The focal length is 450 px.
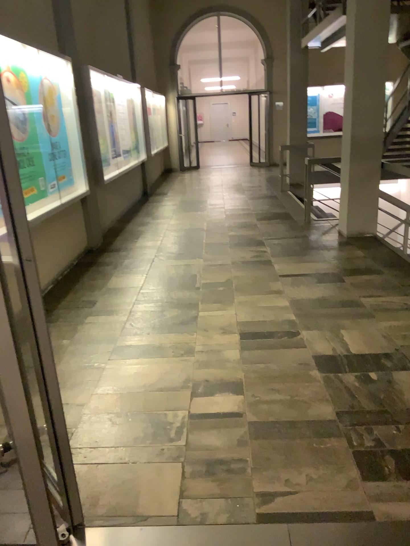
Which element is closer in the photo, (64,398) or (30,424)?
(30,424)

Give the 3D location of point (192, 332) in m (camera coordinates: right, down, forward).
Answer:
(-0.09, 0.48, 3.34)

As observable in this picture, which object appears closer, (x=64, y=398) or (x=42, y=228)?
(x=64, y=398)

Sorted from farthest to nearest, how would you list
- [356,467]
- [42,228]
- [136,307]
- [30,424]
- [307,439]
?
[42,228] → [136,307] → [307,439] → [356,467] → [30,424]

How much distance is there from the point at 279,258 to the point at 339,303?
50.4 inches

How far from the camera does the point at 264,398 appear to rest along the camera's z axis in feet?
8.18

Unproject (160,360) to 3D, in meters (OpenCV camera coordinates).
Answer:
(-0.29, 0.61, 2.97)

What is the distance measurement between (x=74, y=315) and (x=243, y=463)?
7.30 ft

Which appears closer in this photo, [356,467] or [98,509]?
[98,509]

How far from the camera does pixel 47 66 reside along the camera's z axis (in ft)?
14.4

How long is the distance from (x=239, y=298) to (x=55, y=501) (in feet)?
8.02

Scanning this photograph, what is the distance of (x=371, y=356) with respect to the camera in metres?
2.87

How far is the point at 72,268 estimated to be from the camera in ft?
16.3

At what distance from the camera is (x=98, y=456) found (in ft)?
6.94

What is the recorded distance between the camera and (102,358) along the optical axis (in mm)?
3039

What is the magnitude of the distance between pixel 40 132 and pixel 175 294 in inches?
78.9

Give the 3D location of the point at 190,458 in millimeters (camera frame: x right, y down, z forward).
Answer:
(-64, 877, 2074)

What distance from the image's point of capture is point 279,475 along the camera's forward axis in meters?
1.94

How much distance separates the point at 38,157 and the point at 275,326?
2.73m

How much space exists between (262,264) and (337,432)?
2.68 meters

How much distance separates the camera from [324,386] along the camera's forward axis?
2.57 m

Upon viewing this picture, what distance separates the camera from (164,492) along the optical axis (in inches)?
74.1

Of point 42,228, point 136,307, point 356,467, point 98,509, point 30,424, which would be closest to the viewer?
point 30,424
